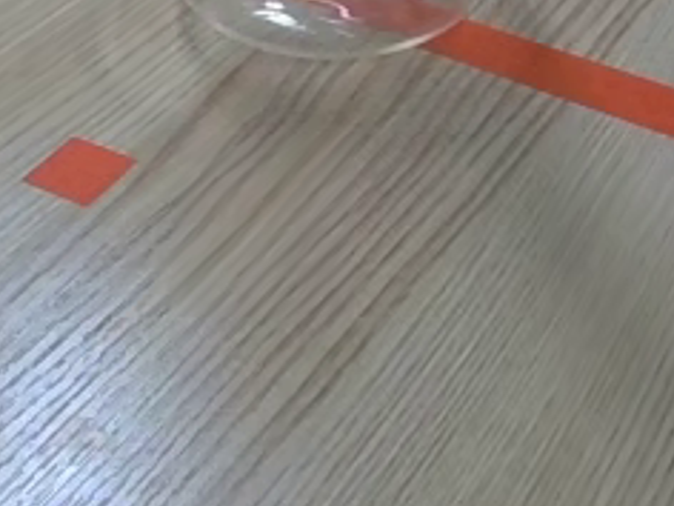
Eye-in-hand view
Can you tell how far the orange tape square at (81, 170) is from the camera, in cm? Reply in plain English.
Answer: I'd estimate 26.7 centimetres.
